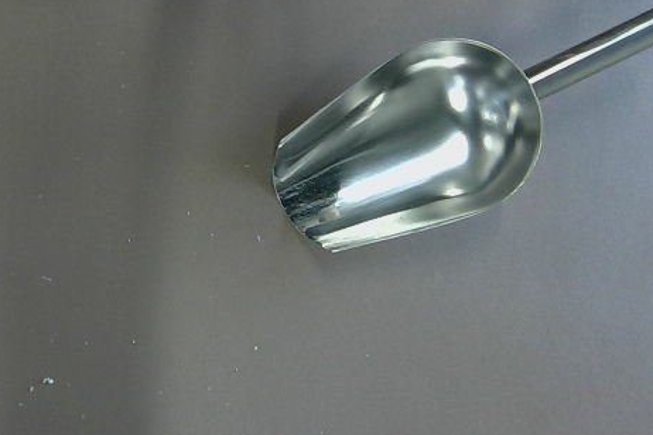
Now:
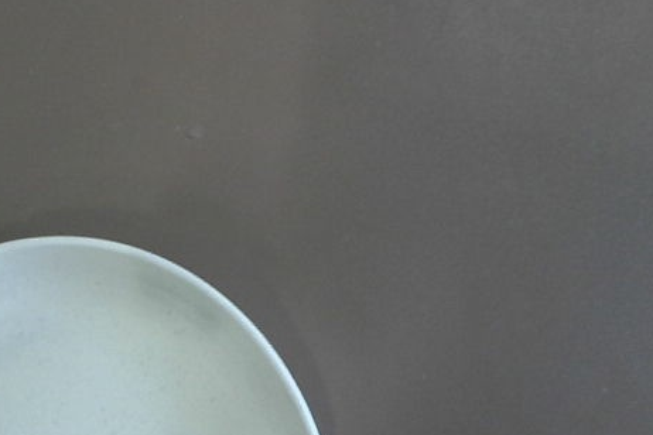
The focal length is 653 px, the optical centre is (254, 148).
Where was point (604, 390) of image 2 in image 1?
out of view
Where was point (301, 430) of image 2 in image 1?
out of view
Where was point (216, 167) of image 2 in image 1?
out of view
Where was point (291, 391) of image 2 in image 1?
out of view
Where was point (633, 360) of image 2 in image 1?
out of view
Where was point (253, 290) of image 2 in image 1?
out of view
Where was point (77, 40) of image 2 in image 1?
out of view
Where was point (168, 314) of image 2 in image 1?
out of view
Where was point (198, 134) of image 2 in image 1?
out of view
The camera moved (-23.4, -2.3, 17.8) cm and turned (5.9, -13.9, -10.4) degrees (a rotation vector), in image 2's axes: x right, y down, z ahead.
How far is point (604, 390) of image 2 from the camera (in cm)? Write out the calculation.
Match in image 1: out of view, so can't triangulate
Estimated depth ≈ 22.6 cm
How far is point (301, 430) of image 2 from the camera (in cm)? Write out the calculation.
Match in image 1: out of view, so can't triangulate
Estimated depth ≈ 21.7 cm
